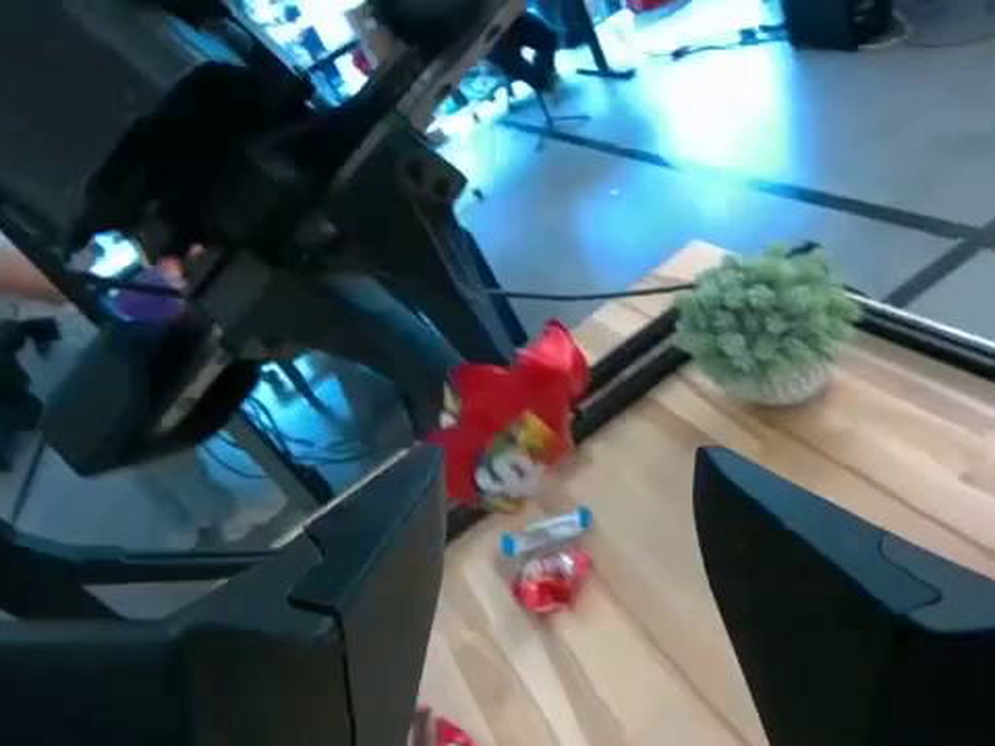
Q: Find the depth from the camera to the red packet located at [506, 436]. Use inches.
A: 6.5
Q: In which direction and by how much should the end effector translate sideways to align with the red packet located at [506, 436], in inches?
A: 0.6 left
